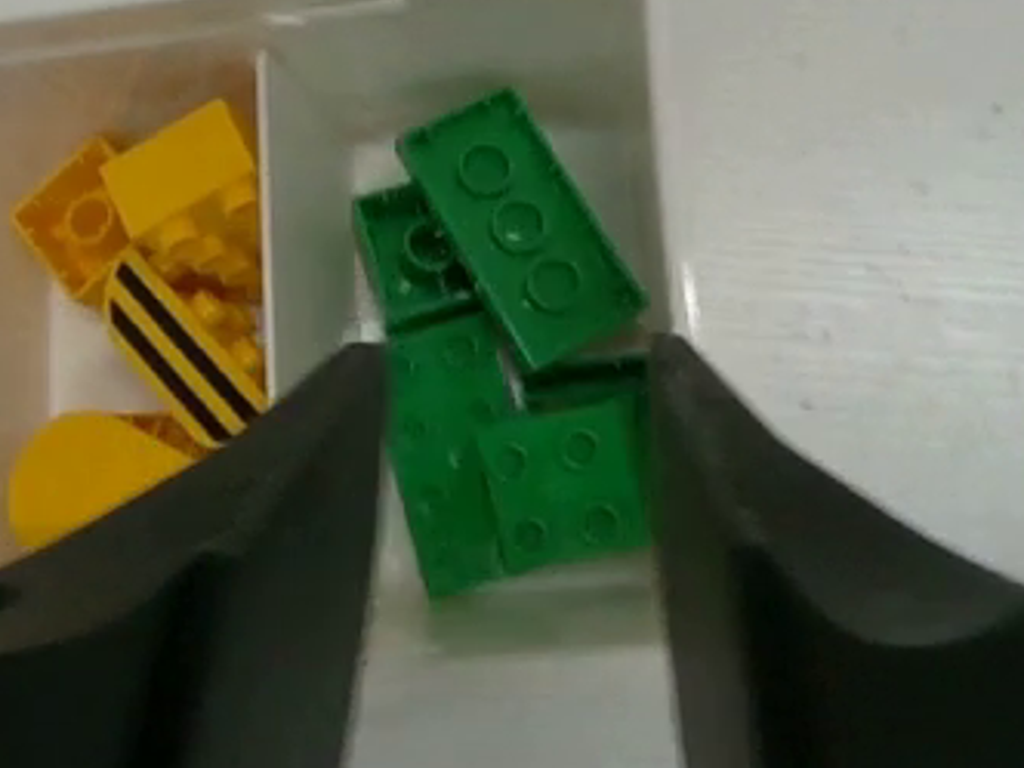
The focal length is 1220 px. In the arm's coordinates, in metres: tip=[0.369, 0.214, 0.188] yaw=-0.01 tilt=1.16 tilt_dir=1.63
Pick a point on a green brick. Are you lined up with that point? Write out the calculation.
Green brick: pixel (569, 501)
Going straight down, the gripper lands at: (619, 448)
Offset right in the image ≈ -0.011 m
Offset up in the image ≈ -0.010 m
Image right, in the arm's axes = (cos(yaw), sin(yaw)) = (cos(-0.01), sin(-0.01)) = (1.000, -0.010)
Image up, in the arm's axes = (-sin(yaw), cos(yaw)) = (0.010, 1.000)
Move = offset right × image right + offset up × image up = -0.011 × (1.000, -0.010) + (-0.010) × (0.010, 1.000) = (-0.011, -0.010) m
Target = tip + move = (0.369, 0.214) + (-0.011, -0.010) = (0.358, 0.204) m
Length of the move = √((-0.011)² + (-0.010)²) = 0.015 m
Lined up (within 0.02 m)? 0.015 < 0.02, so yes
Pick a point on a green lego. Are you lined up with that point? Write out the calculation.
Green lego: pixel (535, 248)
Going straight down, the gripper lands at: (619, 448)
Offset right in the image ≈ -0.019 m
Offset up in the image ≈ 0.048 m
Image right, in the arm's axes = (cos(yaw), sin(yaw)) = (cos(-0.01), sin(-0.01)) = (1.000, -0.010)
Image up, in the arm's axes = (-sin(yaw), cos(yaw)) = (0.010, 1.000)
Move = offset right × image right + offset up × image up = -0.019 × (1.000, -0.010) + 0.048 × (0.010, 1.000) = (-0.019, 0.048) m
Target = tip + move = (0.369, 0.214) + (-0.019, 0.048) = (0.350, 0.262) m
Length of the move = √((-0.019)² + 0.048²) = 0.052 m
Lined up (within 0.02 m)? 0.052 ≥ 0.02, so no
